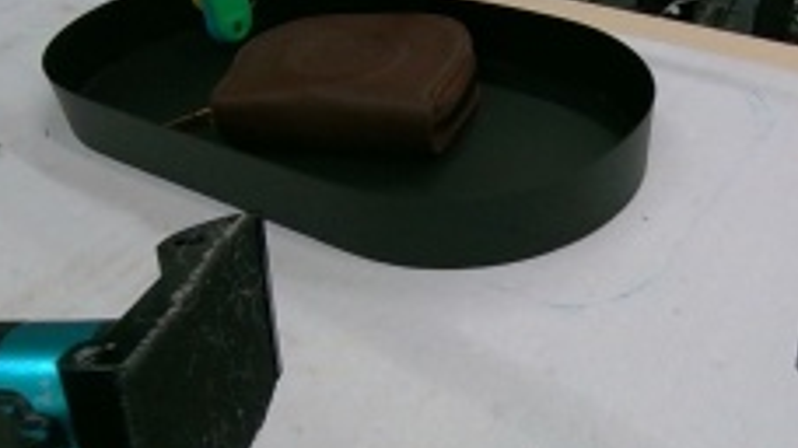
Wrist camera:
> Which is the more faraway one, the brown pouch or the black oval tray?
The brown pouch
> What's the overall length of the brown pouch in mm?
Around 109 mm
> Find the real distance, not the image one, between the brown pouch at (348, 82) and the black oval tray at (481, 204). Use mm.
Around 104 mm
